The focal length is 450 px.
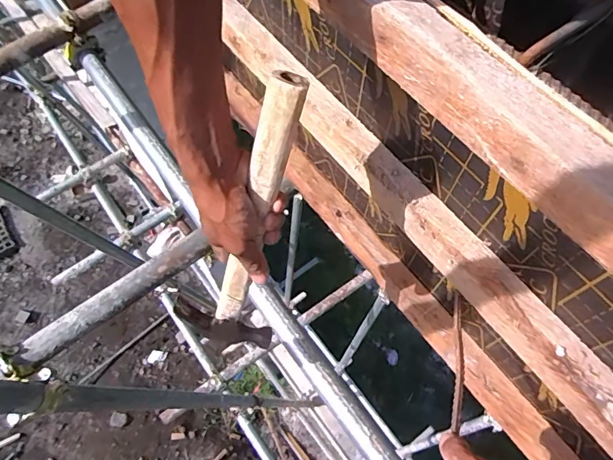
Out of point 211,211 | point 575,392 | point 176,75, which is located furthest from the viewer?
point 575,392

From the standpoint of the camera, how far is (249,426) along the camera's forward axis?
73.17 inches

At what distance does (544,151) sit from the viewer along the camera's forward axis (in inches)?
12.78

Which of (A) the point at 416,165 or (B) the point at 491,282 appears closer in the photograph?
(B) the point at 491,282

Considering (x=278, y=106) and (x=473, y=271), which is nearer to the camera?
(x=278, y=106)

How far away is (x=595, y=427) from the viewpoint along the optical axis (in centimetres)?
44.3

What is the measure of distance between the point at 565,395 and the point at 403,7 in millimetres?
411

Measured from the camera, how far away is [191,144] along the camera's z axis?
36.7cm

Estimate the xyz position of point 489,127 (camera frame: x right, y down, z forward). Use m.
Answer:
(0.143, -0.080, 0.353)

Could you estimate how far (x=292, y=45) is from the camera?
626 mm

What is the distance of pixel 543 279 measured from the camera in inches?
18.03

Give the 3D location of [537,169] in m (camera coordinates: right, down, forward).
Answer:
(0.172, -0.045, 0.336)

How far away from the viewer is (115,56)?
1451 millimetres

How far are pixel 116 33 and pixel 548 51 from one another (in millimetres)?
1387

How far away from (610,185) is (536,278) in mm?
180

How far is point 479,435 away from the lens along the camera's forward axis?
1.887 metres

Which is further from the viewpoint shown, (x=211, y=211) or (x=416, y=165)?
(x=416, y=165)

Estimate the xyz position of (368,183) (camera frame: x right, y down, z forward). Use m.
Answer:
(0.079, -0.059, 0.574)

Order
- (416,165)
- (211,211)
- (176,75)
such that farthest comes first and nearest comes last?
(416,165) → (211,211) → (176,75)

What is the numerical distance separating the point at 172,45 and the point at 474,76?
22.8cm

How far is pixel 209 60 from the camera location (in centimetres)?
35.1

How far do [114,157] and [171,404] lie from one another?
166.1 cm

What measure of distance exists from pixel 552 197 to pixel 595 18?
0.217 m
